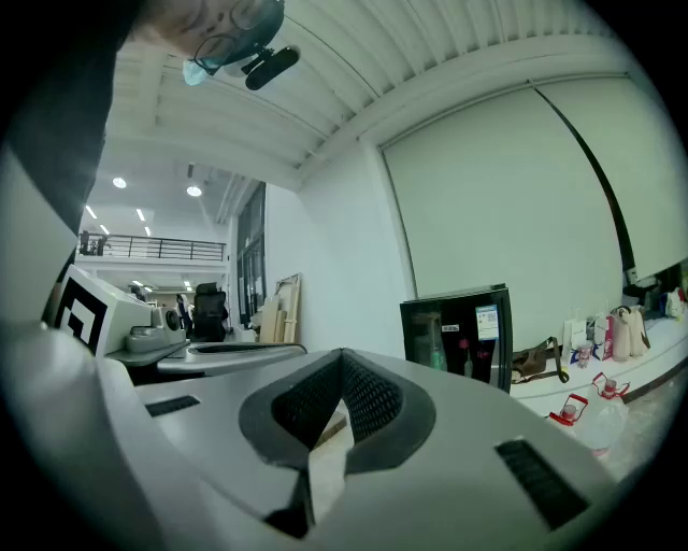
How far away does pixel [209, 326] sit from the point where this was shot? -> 1.63 metres
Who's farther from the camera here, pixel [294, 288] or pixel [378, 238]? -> Pixel [294, 288]
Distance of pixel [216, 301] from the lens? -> 1.86 metres
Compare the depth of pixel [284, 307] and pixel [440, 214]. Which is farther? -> Pixel [284, 307]
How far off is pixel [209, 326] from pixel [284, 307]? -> 1.02 metres
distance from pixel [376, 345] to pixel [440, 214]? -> 1.21 metres
